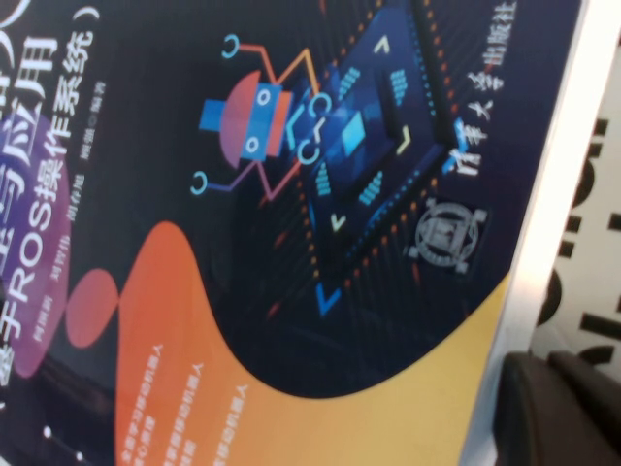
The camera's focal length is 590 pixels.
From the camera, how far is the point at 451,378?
119 millimeters.

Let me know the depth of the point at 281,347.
141 millimeters.

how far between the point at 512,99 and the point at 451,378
56 millimeters.

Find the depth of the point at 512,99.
115 millimeters.

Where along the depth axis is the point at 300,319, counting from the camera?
138 millimeters.

